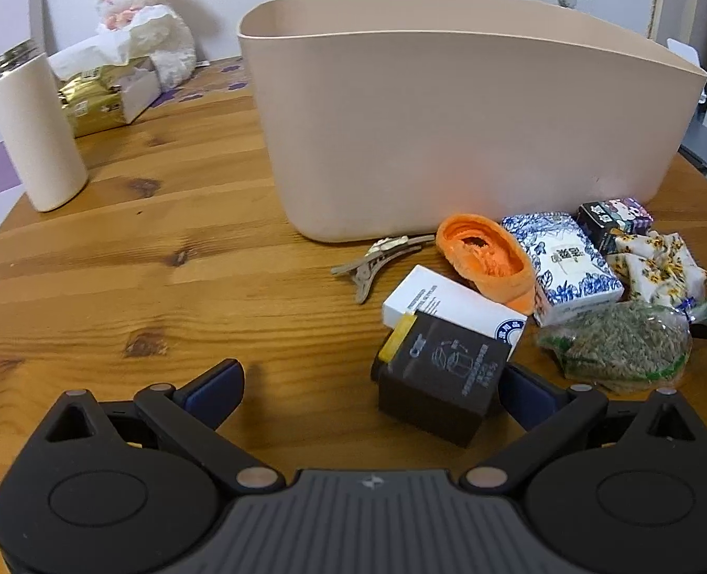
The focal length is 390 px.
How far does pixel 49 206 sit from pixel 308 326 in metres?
0.284

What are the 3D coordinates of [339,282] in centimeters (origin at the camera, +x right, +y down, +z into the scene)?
(-0.7, -0.3, 20.2)

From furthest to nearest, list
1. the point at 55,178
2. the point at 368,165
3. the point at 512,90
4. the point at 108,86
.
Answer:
1. the point at 108,86
2. the point at 55,178
3. the point at 368,165
4. the point at 512,90

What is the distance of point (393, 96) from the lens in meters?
0.142

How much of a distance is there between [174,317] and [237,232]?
0.228 ft

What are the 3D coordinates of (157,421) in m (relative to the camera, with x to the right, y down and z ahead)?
(-0.045, 0.031, 0.079)

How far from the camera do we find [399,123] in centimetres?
15.3

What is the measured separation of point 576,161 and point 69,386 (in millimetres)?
296

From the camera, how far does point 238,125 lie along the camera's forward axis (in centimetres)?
34.2

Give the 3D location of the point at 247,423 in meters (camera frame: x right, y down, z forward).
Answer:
(-0.044, 0.057, 0.152)

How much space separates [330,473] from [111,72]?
51.1 cm

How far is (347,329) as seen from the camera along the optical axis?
0.597 feet

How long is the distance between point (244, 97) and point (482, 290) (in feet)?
1.205

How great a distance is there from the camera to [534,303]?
171 mm

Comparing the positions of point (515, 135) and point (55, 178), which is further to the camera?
point (55, 178)

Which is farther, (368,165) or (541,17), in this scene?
(541,17)

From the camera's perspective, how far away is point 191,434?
7.6 centimetres

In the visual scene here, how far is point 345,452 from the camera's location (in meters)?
0.143

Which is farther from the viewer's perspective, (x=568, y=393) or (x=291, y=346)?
(x=291, y=346)

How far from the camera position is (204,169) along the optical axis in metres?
0.289

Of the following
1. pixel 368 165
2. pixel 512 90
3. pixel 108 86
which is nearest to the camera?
pixel 512 90

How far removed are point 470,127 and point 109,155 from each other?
36.0 cm

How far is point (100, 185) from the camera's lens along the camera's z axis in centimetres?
29.2
